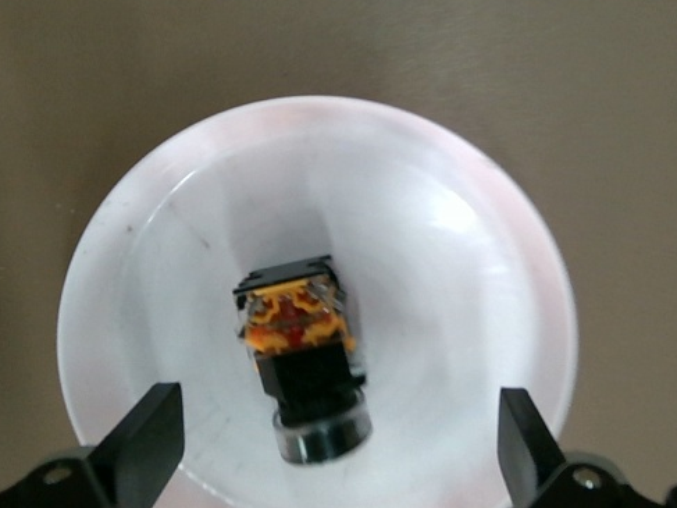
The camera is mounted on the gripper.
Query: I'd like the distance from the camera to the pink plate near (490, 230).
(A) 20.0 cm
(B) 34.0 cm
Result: A
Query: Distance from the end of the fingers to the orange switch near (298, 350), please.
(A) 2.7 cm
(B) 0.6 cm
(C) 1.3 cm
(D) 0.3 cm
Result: A
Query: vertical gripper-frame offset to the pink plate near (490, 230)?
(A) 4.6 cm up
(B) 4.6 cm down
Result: A
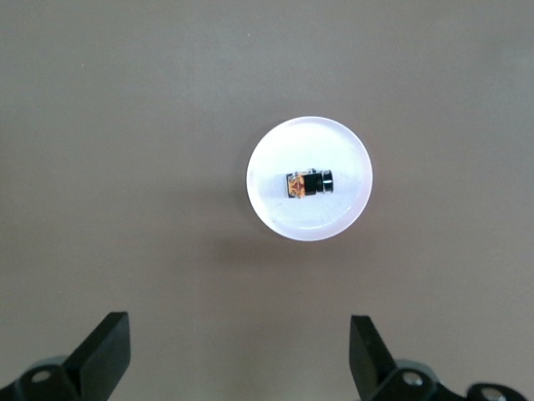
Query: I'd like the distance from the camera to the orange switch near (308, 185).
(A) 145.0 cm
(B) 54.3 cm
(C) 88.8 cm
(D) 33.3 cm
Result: B
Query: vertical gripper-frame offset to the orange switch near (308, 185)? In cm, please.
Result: 1.8 cm up
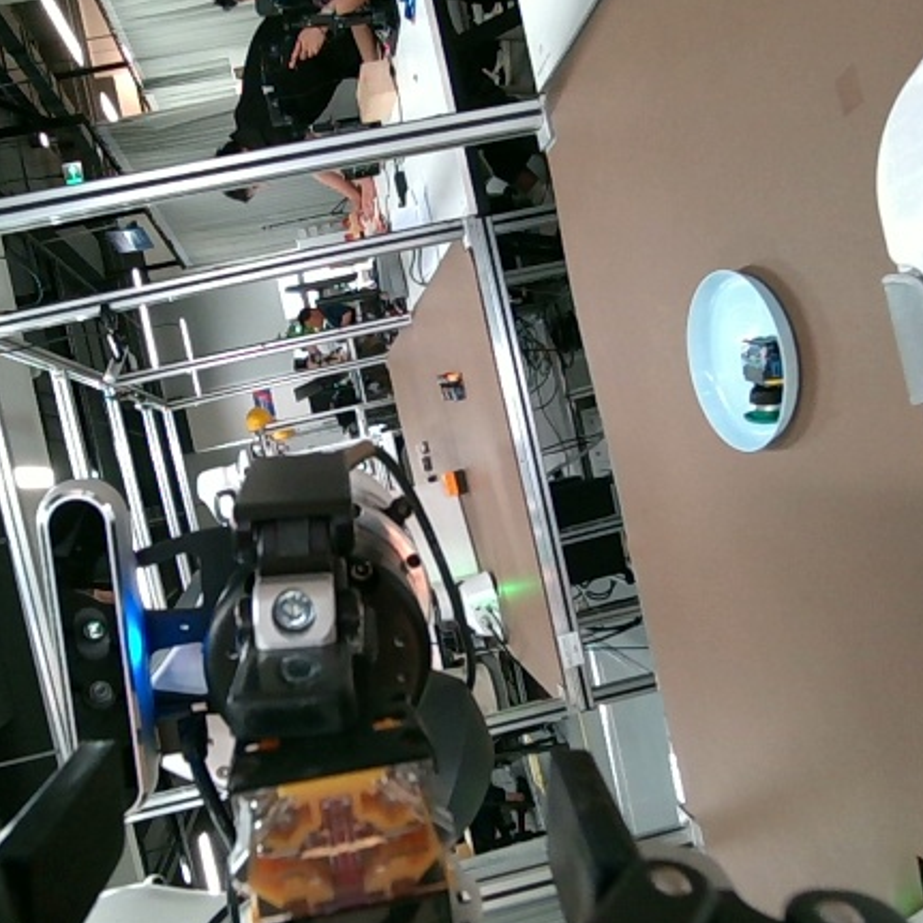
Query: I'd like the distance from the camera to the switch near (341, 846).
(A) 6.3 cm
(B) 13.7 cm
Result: B
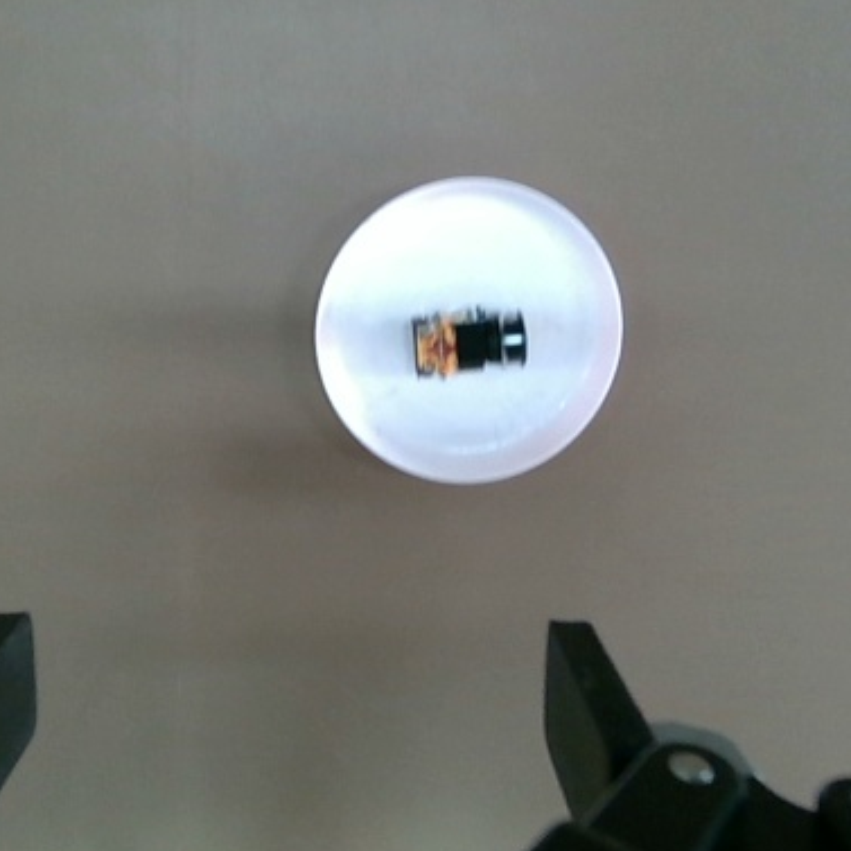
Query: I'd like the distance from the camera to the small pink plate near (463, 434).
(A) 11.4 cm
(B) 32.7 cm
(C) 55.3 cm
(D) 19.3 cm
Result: C
